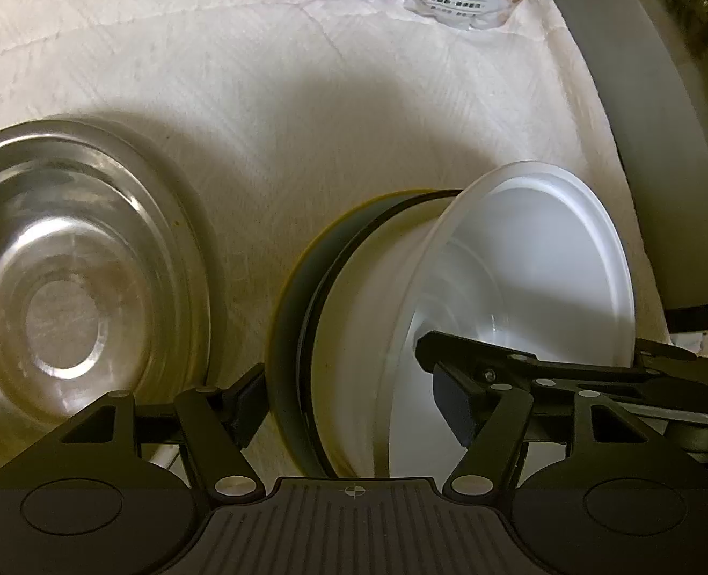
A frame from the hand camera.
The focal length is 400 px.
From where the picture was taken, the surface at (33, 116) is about 18 centimeters away.
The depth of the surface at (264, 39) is 23 centimeters.
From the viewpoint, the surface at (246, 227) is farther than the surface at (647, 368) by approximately 7 centimeters.
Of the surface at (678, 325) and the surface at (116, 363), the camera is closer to the surface at (116, 363).
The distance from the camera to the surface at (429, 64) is 27 centimeters.
